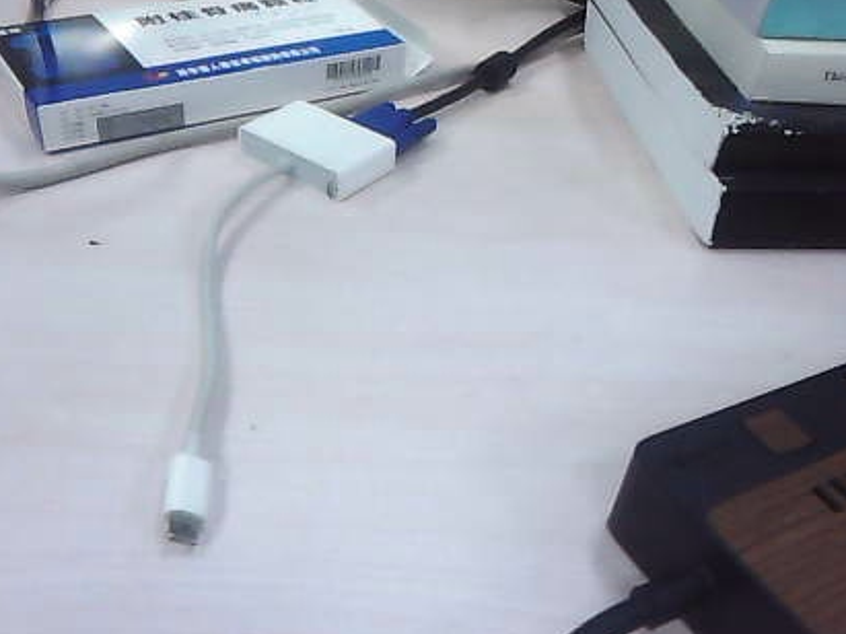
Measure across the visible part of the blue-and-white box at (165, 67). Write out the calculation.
Physical size: about 19.8 cm
Opposite edges: (12, 92), (400, 30)
Size in pixels = sqrt((400 - 12)^2 + (92 - 30)^2) = 393 px
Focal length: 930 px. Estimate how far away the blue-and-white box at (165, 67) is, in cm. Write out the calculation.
Depth = focal length * physical size / size in pixels = 930 * 19.8 / 393 = 46.9 cm
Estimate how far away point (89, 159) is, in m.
0.404
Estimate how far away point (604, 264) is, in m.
0.370
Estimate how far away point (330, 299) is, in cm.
34.1
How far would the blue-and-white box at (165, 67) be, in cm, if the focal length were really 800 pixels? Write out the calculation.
Depth = focal length * physical size / size in pixels = 800 * 19.8 / 393 = 40.3 cm
